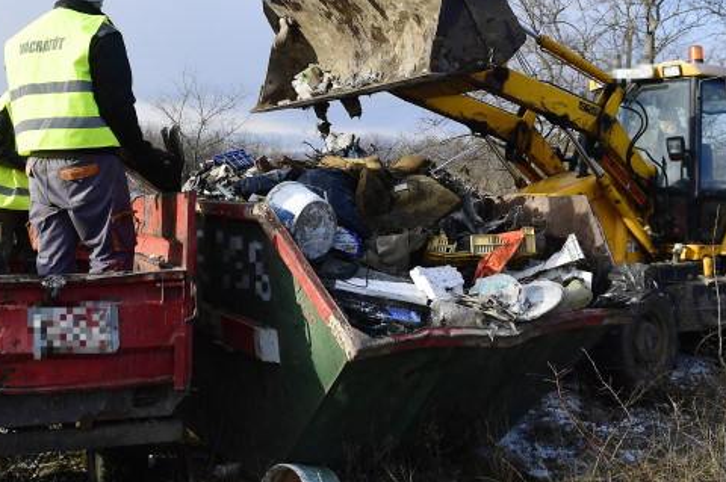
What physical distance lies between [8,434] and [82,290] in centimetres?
57

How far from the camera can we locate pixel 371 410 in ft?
11.6

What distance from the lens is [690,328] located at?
593cm

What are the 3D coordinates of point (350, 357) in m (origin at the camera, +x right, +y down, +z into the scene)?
(-0.05, 0.42, 3.13)

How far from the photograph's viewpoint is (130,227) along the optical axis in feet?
12.5

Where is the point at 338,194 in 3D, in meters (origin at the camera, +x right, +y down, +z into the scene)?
(-0.13, -0.25, 4.58)

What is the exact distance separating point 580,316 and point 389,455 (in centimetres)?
108

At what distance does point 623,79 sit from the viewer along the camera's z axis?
658 cm

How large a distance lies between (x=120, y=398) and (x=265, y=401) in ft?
2.22

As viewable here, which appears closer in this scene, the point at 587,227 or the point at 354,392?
the point at 354,392

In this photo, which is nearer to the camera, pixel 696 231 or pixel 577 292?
pixel 577 292

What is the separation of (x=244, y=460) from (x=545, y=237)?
2032mm

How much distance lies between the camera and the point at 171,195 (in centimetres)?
390

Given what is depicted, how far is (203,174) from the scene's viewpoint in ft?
16.9

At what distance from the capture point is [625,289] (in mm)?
4310

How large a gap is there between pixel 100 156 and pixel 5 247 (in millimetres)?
1022

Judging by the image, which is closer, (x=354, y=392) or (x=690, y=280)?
(x=354, y=392)

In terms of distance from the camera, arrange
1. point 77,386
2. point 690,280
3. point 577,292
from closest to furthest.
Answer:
1. point 77,386
2. point 577,292
3. point 690,280

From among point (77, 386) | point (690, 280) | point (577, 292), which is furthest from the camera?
point (690, 280)

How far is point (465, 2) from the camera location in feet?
15.2

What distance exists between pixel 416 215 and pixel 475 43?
102 cm

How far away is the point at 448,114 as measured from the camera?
5.58 m

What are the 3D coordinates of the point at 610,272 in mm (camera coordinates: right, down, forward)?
(1292, 166, 4468)
